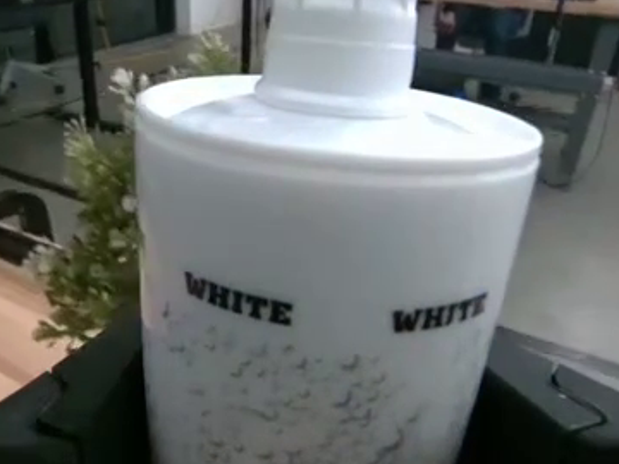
(1) Which one is deeper in the image, the spot at pixel <606, 390> or the spot at pixel <432, 74>?
Solution: the spot at pixel <432, 74>
(2) Which one is deeper in the image, the spot at pixel <246, 146> or the spot at pixel <518, 33>?
Solution: the spot at pixel <518, 33>
(3) Which one is deeper in the image, the spot at pixel <47, 404> or the spot at pixel <616, 114>?
Solution: the spot at pixel <616, 114>
(4) Check whether the distance from the camera to the spot at pixel <403, 86> is below 14 centimetres.
Solution: yes
(5) Not the pixel distance, the real one: how far is the spot at pixel <606, 390> from the spot at pixel <246, 146>? Spell it out.
Solution: five centimetres
